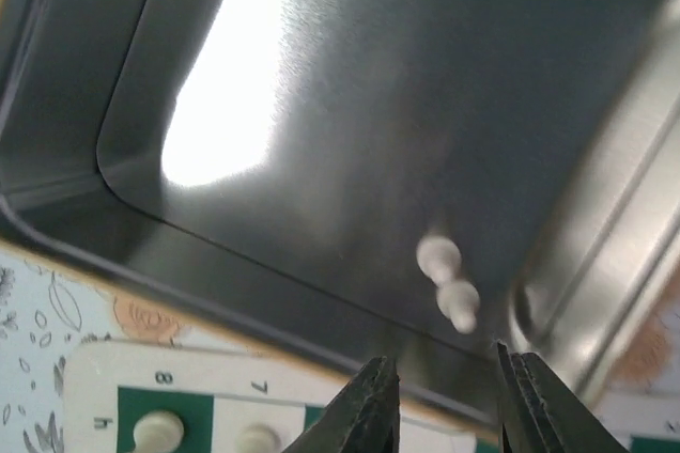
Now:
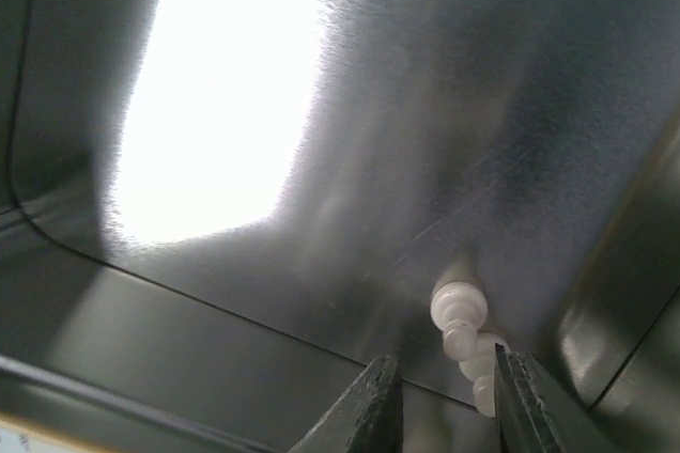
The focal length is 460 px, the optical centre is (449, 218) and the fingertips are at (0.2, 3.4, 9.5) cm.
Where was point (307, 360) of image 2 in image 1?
[315, 301]
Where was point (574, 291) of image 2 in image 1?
[527, 257]
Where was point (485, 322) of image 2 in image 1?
[460, 268]
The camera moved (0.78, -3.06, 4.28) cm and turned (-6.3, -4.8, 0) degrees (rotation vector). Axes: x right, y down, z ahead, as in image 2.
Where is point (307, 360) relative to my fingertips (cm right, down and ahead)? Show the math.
Match in image 1: (315, 301)
Lens distortion: small
Corrected for the turn = (315, 301) rotated by (6.3, 4.8, 0) degrees = (357, 248)
Disparity in y = 248 − 360 = -112 px
Pixels from centre = 248 − 218 = 30 px
Depth = (focal length × move down − pixels from centre × move ahead) / disparity = (460 × (-3.06) − 30 × 4.28) / (-112) = (-1407.6 − 128.4) / (-112) = -1536 / (-112) = 13.7 cm
Right of the camera = (x − centre x) × depth / focal length = (307 − 449) × 13.7 / 460 = -4.2 cm
Down from the camera = (y − centre y) × depth / focal length = (360 − 218) × 13.7 / 460 = 4.2 cm
From the fingertips = (right, down, depth) − fingertips = (-4.2, 4.2, 13.7) − (0.2, 3.4, 9.5) = (-4.4, 0.8, 4.2) cm
Between the fingers? no
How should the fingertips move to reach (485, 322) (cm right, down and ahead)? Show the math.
Match in image 1: (460, 268)
Lens distortion: small
Corrected for the turn = (460, 268) rotated by (6.3, 4.8, 0) degrees = (499, 217)
Disparity in y = 217 − 322 = -105 px
Pixels from centre = 217 − 218 = -1 px
Depth = (focal length × move down − pixels from centre × move ahead) / disparity = (460 × (-3.06) − (-1) × 4.28) / (-105) = (-1407.6 − (-4.28)) / (-105) = -1403.32 / (-105) = 13.4 cm
Right of the camera = (x − centre x) × depth / focal length = (485 − 449) × 13.4 / 460 = 1.0 cm
Down from the camera = (y − centre y) × depth / focal length = (322 − 218) × 13.4 / 460 = 3.0 cm
From the fingertips = (right, down, depth) − fingertips = (1.0, 3.0, 13.4) − (0.2, 3.4, 9.5) = (0.8, -0.4, 3.9) cm
Between the fingers? no
